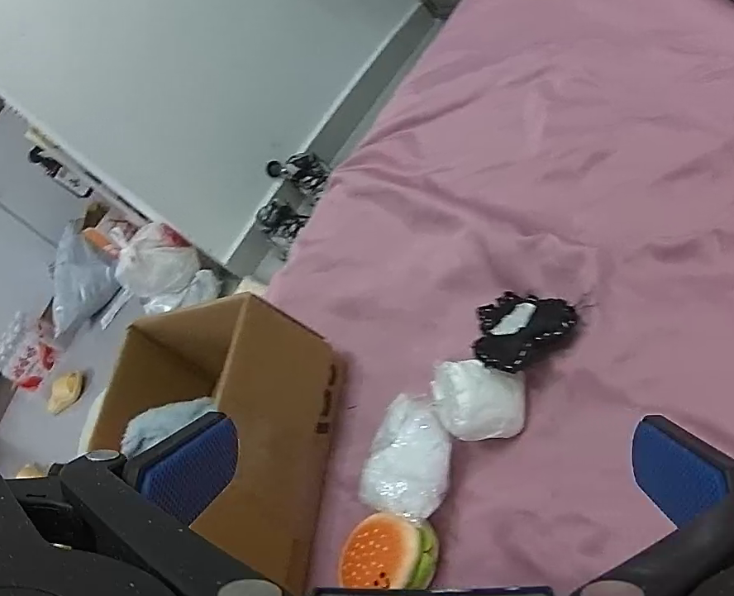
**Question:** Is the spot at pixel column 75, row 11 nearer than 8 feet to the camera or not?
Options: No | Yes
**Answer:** Yes

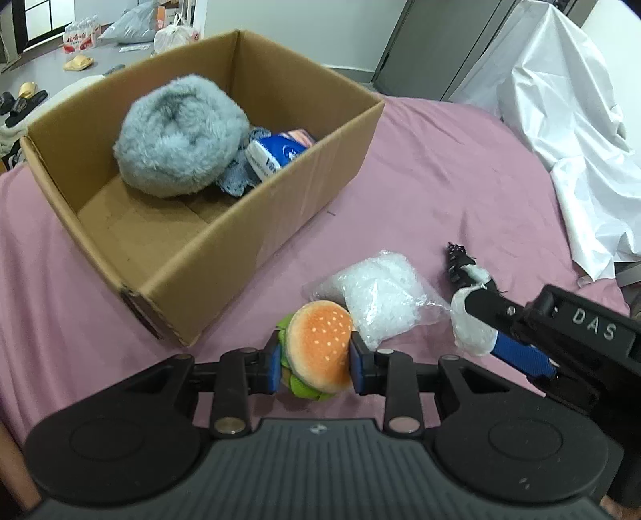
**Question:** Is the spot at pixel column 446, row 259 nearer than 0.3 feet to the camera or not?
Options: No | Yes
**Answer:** No

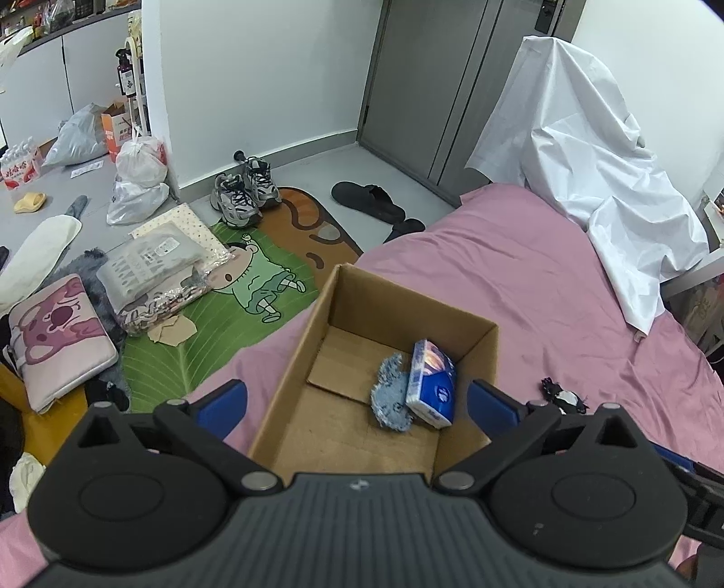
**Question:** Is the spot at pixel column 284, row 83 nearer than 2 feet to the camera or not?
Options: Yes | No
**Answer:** No

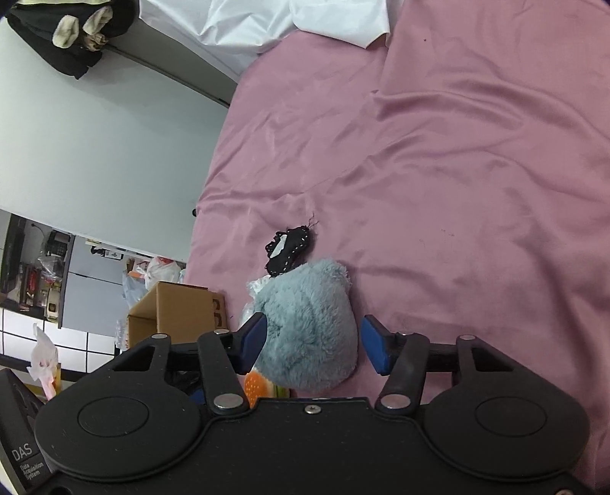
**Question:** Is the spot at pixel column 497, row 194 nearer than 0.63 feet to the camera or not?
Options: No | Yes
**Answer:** Yes

